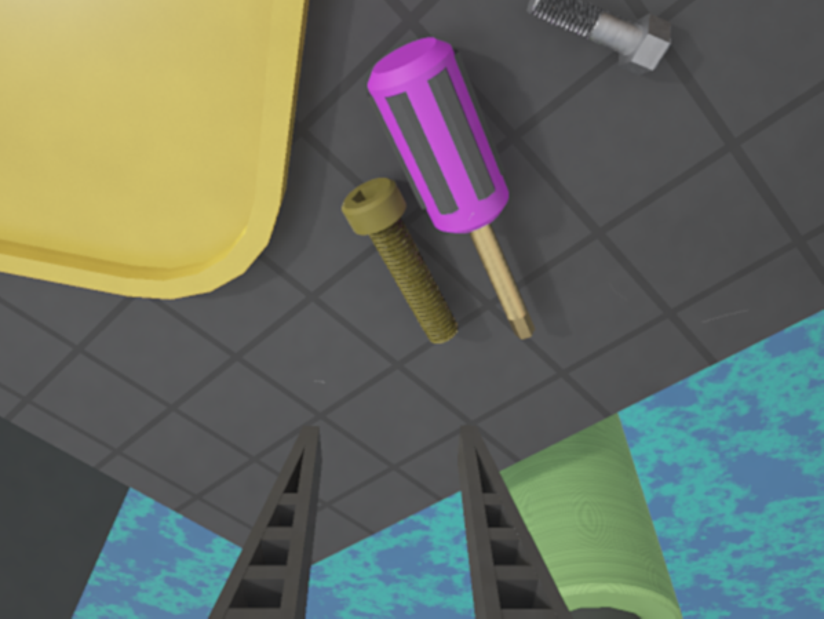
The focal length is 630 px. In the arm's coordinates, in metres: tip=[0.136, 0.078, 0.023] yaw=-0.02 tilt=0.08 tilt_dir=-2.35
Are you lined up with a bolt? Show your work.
Bolt: pixel (400, 252)
Going straight down, the gripper lands at: (402, 240)
Gap right in the image ≈ 0.000 m
Gap up in the image ≈ -0.003 m
Image right, in the arm's axes = (cos(yaw), sin(yaw)) = (cos(-0.02), sin(-0.02)) = (1.000, -0.020)
Image up, in the arm's axes = (-sin(yaw), cos(yaw)) = (0.020, 1.000)
Move = gap right * image right + gap up * image up = 0.000 * (1.000, -0.020) + (-0.003) * (0.020, 1.000) = (0.000, -0.003) m
New position = tip + move = (0.136, 0.078) + (0.000, -0.003) = (0.136, 0.075) m
Distance to move = sqrt(0.000^2 + (-0.003)^2) = 0.003 m
Lined up (within 0.02 m)? 0.003 < 0.02, so yes
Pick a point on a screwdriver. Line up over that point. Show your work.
Screwdriver: pixel (448, 153)
Going straight down, the gripper lands at: (402, 240)
Gap right in the image ≈ 0.013 m
Gap up in the image ≈ 0.037 m
Image right, in the arm's axes = (cos(yaw), sin(yaw)) = (cos(-0.02), sin(-0.02)) = (1.000, -0.020)
Image up, in the arm's axes = (-sin(yaw), cos(yaw)) = (0.020, 1.000)
Move = gap right * image right + gap up * image up = 0.013 * (1.000, -0.020) + 0.037 * (0.020, 1.000) = (0.014, 0.037) m
New position = tip + move = (0.136, 0.078) + (0.014, 0.037) = (0.150, 0.115) m
Distance to move = sqrt(0.014^2 + 0.037^2) = 0.040 m
Lined up to begin with (within 0.02 m)? 0.040 >= 0.02, so no
